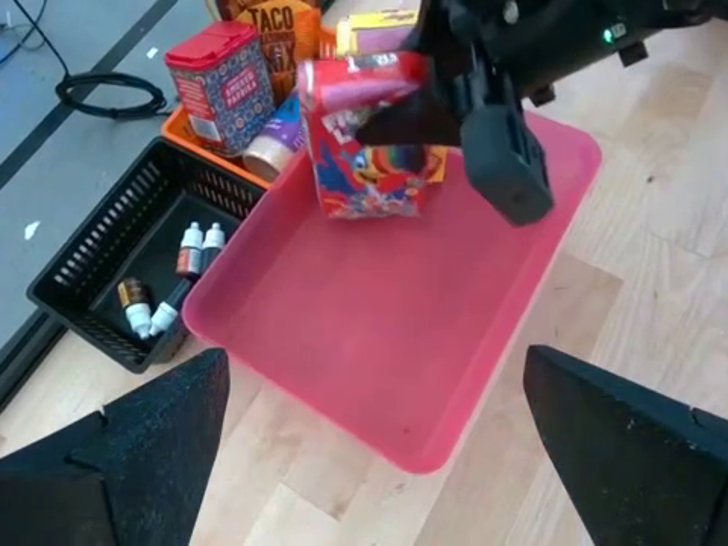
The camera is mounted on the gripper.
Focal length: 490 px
Need depth of the carton at (367, 144) from the camera. Measure in centimetres. No need to be exact. about 29 centimetres
Does the point at (712, 53) or the point at (422, 445) sit farther from the camera? the point at (712, 53)
Estimate the camera's range to the tray at (399, 334). Measure in centimetres. No need to be exact. about 36 centimetres
Tell me how far it is between the tray at (399, 334) and the point at (346, 390). Measure in centimetres. No need to be exact. about 6 centimetres
What's the distance from my viewpoint to the point at (164, 410) (centimetres)? No need to be exact. about 7 centimetres
